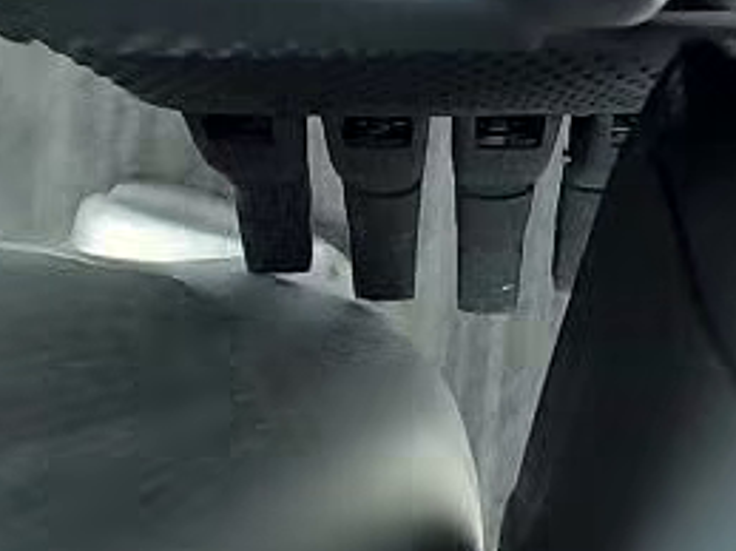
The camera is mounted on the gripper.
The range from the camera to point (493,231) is 16.7 cm.
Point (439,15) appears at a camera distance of 6.2 cm.
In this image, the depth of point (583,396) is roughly 7.0 cm.
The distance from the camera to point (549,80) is 8.7 cm.
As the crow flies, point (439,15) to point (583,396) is 3.3 cm.
